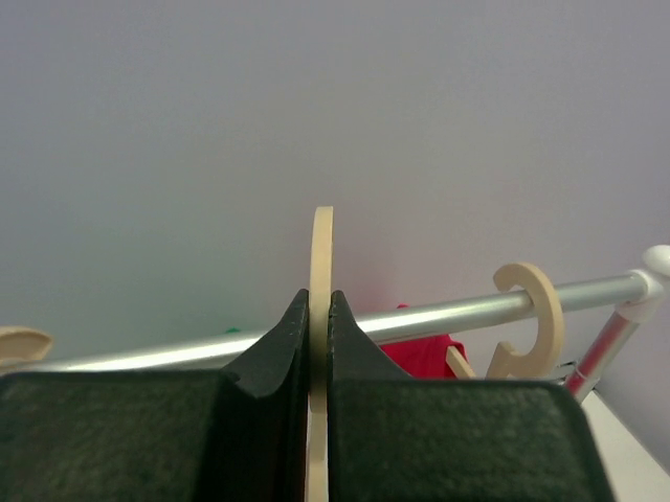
How distant is the metal rail seen at (x=440, y=314) from the spot at (x=385, y=33)? [meters]
about 0.235 metres
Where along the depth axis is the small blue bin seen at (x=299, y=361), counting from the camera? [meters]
no small blue bin in this image
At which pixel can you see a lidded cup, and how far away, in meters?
no lidded cup visible
